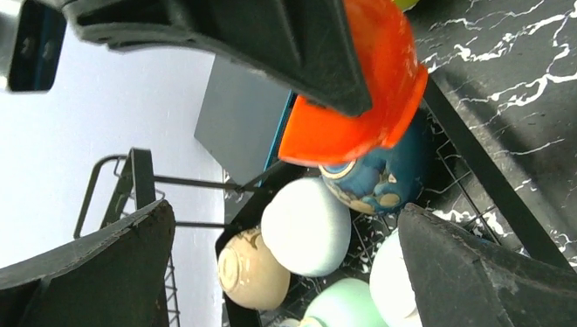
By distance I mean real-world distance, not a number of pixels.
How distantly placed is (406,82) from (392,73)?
0.039 feet

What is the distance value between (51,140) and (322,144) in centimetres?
59.7

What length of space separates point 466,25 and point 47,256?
392 mm

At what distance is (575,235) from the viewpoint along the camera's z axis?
274mm

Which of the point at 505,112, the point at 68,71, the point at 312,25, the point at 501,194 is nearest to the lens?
the point at 312,25

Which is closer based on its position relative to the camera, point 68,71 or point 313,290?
point 313,290

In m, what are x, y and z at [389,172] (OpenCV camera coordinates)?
(0.090, 0.008, 0.334)

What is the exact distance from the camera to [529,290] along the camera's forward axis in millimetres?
68

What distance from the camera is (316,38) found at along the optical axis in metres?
0.159

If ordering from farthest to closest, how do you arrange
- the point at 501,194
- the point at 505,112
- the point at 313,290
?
1. the point at 313,290
2. the point at 505,112
3. the point at 501,194

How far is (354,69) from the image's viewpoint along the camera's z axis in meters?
0.164

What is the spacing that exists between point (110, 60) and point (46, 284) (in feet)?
2.370

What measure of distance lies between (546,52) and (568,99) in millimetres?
45

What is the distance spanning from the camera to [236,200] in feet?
2.301

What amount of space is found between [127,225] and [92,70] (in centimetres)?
66.9

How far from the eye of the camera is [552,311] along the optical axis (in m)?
0.062

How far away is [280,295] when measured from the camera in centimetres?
50.0

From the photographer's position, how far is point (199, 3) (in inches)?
5.81

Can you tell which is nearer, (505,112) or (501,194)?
(501,194)

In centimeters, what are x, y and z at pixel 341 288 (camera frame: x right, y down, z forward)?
(5.6, 12.9, 39.2)

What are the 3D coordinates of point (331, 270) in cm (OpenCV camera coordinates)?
(4.9, 12.1, 42.8)

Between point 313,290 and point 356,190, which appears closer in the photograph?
point 356,190

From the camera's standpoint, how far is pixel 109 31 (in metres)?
0.138
